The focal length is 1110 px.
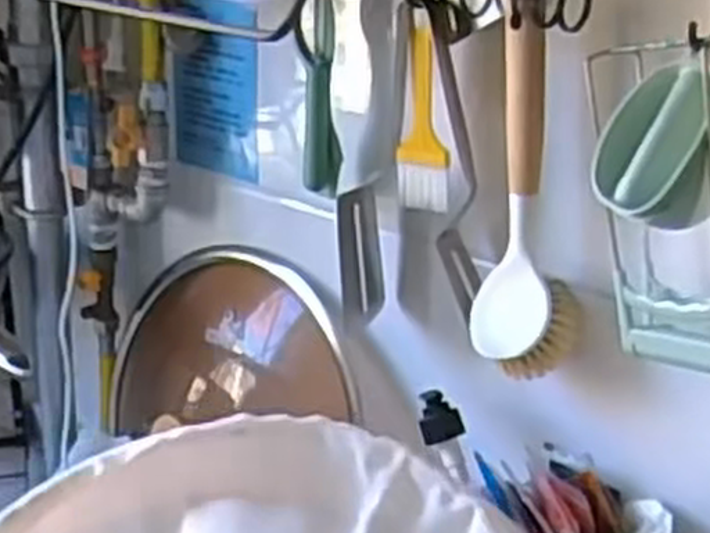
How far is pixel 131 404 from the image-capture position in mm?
1100

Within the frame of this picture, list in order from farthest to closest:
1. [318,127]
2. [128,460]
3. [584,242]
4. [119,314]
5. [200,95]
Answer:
[119,314] → [200,95] → [318,127] → [584,242] → [128,460]

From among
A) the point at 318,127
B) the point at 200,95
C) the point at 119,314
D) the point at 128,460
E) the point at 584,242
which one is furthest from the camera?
the point at 119,314

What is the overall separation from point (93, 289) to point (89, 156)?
0.446ft

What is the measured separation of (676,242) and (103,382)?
62.4cm

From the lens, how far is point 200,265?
1039mm

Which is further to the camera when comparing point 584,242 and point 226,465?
point 584,242

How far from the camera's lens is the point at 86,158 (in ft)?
3.268

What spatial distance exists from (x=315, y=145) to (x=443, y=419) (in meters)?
0.218

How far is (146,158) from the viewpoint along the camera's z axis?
3.125ft

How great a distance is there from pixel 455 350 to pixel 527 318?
12.9 centimetres

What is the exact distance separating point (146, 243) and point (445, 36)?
44.7 centimetres

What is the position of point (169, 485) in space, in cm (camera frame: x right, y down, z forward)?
(-5.9, 6.9, 35.9)

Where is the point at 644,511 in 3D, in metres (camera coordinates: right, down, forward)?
(0.194, 0.164, 0.746)

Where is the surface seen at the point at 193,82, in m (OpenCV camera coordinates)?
(-0.139, -0.159, 0.960)

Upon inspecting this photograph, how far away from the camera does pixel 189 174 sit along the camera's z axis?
100.1cm

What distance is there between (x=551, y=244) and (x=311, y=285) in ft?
0.823

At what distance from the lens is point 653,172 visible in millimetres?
604

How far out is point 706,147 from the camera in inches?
22.92

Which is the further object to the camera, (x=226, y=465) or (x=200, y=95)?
(x=200, y=95)

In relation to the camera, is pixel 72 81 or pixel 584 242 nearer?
pixel 584 242

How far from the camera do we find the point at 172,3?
36.21 inches

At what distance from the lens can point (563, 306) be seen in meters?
0.753
